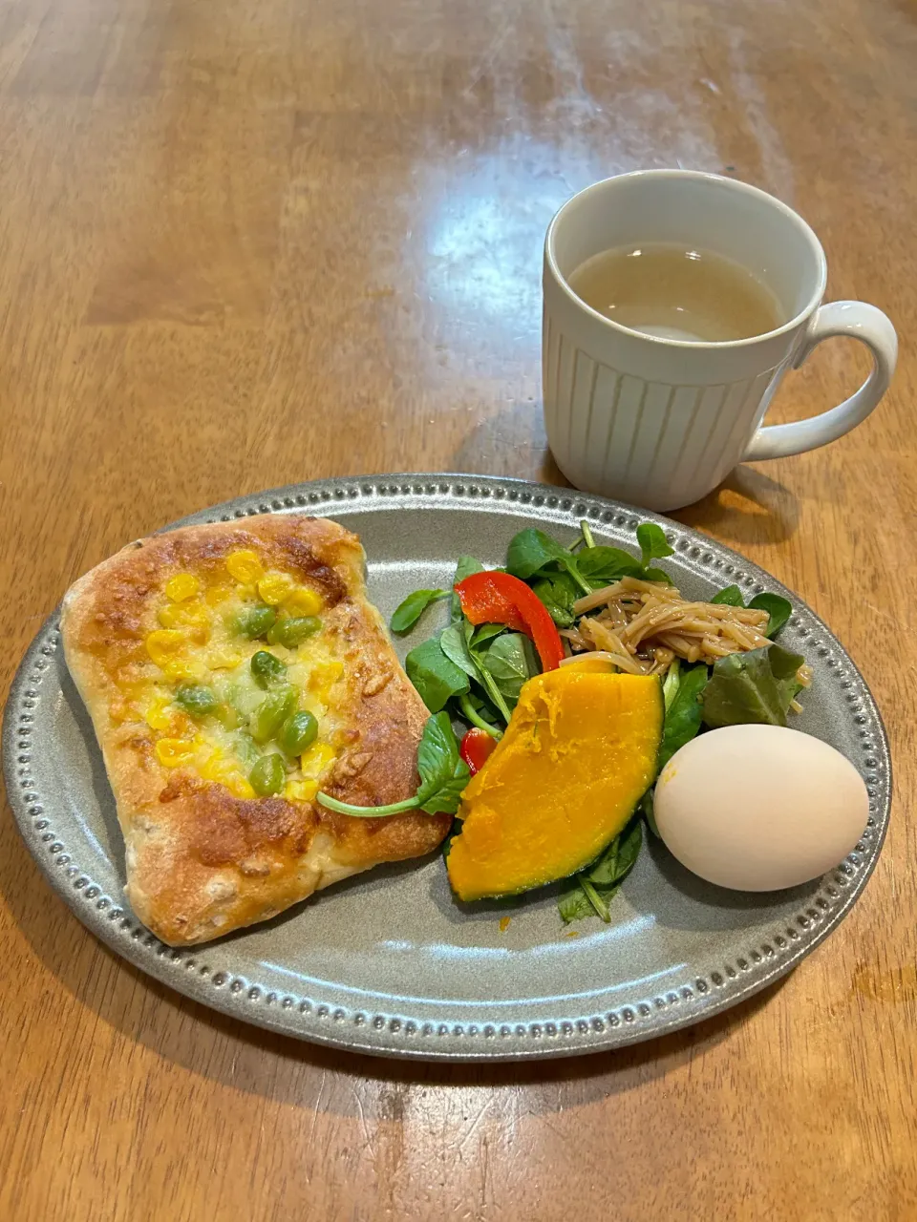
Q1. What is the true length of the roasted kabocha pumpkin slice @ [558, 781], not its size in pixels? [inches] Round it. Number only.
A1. 3

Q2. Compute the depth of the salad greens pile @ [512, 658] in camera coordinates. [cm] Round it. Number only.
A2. 38

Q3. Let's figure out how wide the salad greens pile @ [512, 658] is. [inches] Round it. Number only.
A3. 4

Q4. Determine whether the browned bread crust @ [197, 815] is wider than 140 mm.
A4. No.

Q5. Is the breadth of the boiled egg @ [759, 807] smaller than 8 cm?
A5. Yes.

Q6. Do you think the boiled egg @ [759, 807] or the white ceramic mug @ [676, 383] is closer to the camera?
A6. boiled egg

